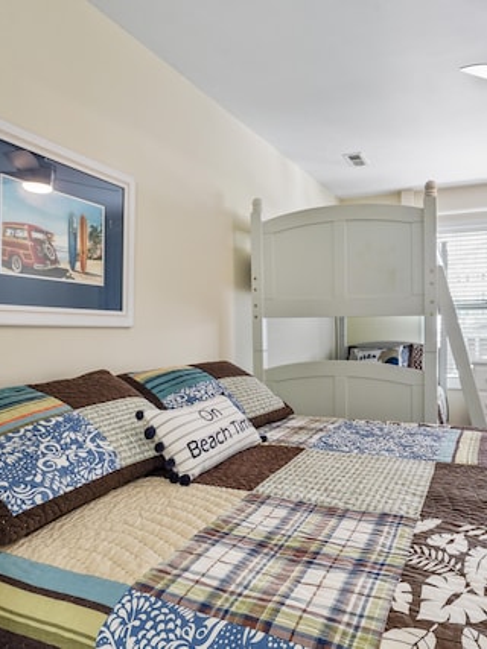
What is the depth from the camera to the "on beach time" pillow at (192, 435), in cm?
139.1
